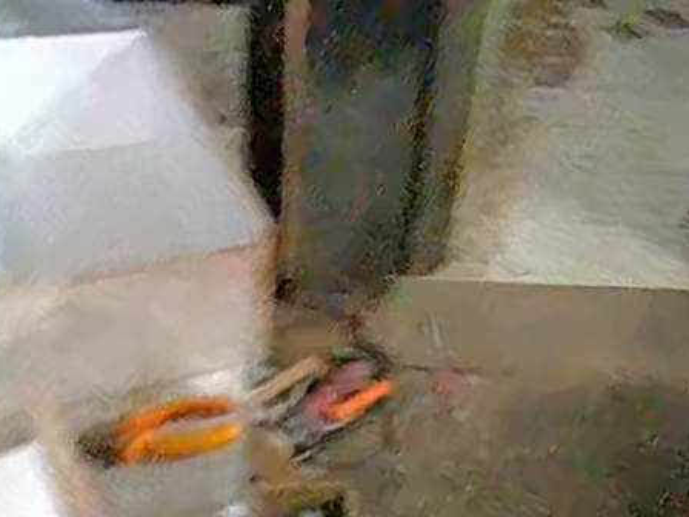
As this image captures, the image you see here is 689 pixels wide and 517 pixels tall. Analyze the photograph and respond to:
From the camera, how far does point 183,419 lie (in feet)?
2.515

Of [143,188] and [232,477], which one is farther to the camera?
[143,188]

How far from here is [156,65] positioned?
100.1 centimetres

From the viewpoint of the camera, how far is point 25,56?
3.242 ft

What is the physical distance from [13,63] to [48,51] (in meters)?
0.044

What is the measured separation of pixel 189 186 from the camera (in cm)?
108.9

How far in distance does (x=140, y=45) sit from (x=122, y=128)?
10.8cm

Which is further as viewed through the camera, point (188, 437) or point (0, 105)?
point (0, 105)

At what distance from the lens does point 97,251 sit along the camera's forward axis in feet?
3.698

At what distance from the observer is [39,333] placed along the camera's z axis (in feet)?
2.479

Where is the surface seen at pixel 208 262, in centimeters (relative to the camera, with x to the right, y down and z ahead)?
(-12.1, 0.3, 77.7)

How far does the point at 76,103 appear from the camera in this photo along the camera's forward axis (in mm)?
1024

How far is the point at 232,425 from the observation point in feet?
2.539

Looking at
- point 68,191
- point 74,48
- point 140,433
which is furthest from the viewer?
point 68,191

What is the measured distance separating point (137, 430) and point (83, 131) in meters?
0.438

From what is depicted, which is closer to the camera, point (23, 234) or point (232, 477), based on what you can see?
point (232, 477)

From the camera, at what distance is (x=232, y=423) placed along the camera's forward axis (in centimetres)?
77.4

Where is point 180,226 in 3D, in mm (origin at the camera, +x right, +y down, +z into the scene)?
(-208, -40, 1112)

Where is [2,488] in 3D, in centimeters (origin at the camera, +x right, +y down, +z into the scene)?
(-26.4, 17.7, 67.8)

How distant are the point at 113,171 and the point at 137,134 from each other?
0.208ft

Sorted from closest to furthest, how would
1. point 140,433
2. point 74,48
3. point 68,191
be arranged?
point 140,433, point 74,48, point 68,191

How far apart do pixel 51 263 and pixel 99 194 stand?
11.4 cm

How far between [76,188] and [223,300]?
39.3cm
